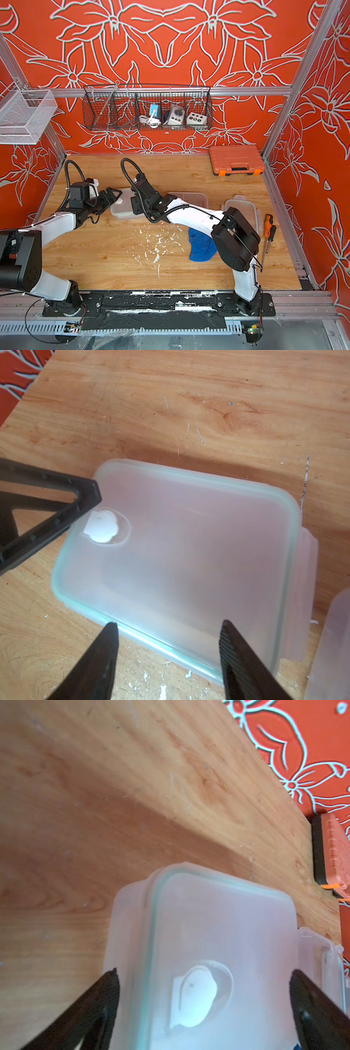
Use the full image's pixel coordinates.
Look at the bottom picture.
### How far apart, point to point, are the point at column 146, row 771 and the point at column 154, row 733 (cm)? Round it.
5

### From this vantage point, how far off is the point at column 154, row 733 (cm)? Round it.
21

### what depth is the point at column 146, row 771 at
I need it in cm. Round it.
20

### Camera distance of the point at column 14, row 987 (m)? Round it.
0.13

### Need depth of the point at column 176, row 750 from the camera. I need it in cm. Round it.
23

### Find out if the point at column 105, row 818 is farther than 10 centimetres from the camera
yes

